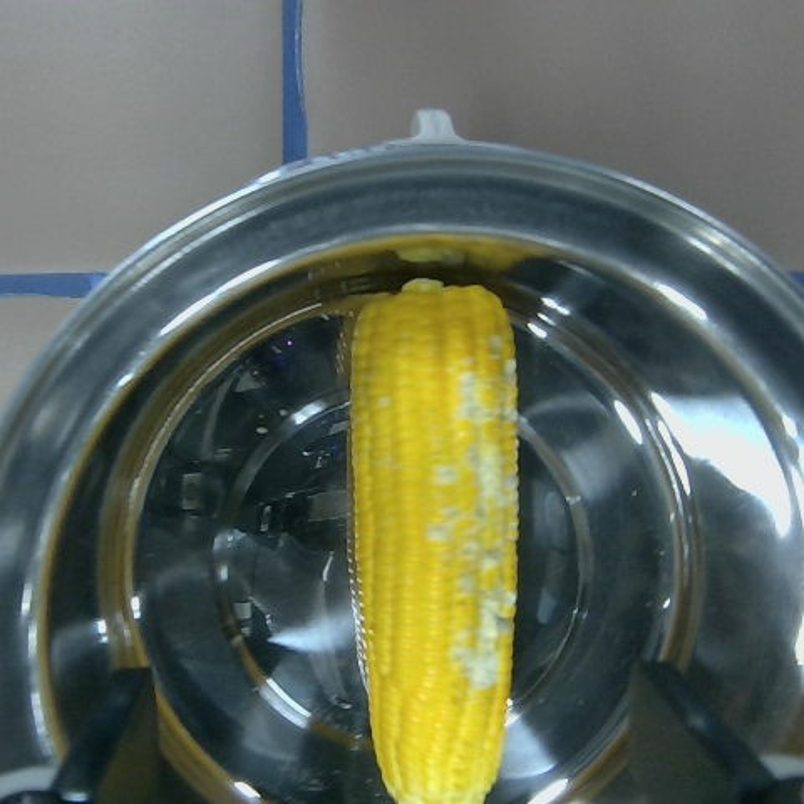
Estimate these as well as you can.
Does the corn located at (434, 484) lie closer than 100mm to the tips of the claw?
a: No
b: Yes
b
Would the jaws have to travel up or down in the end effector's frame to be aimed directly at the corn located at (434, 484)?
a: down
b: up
b
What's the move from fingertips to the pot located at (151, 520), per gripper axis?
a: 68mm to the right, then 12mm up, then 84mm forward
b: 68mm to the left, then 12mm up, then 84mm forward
b
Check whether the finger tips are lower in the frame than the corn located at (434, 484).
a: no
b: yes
b
